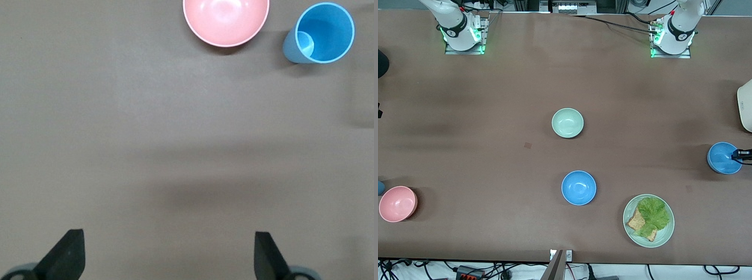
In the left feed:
Tell me how far into the scene the pink bowl at (226, 2) sits, measured from the camera. A rough figure will do. Say it as you would aloud.
Four hundred eighty-one millimetres.
Tell me how far into the scene the blue cup at (320, 32) sits, measured from the camera. A rough figure will do. Say it as you would aloud.
Four hundred sixty-five millimetres.
Tell me how far into the scene the spot at pixel (364, 54) sits, measured from the camera. A rough figure will do. Say it as you would aloud.
Five hundred millimetres.
